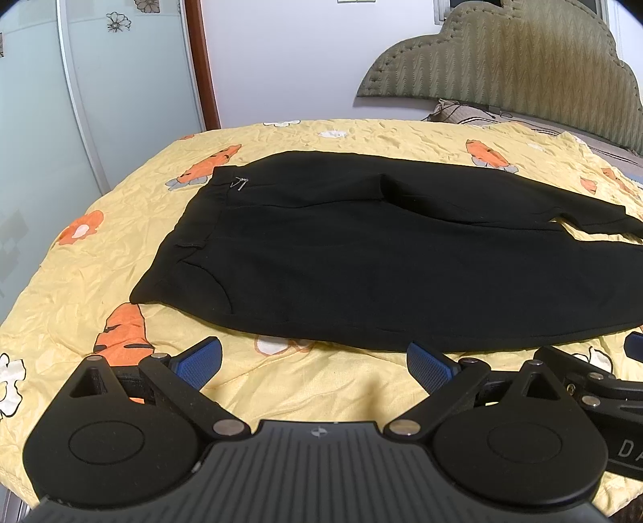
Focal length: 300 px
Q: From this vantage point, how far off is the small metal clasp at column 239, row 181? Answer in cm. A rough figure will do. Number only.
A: 43
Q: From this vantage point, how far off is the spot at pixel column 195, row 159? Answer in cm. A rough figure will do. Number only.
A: 57
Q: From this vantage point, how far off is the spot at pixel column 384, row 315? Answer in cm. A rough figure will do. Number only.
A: 21
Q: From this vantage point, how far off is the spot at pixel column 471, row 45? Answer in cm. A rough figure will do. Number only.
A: 91
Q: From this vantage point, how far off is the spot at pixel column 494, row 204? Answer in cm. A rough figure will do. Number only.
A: 32
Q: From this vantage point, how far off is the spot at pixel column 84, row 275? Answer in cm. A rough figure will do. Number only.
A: 30
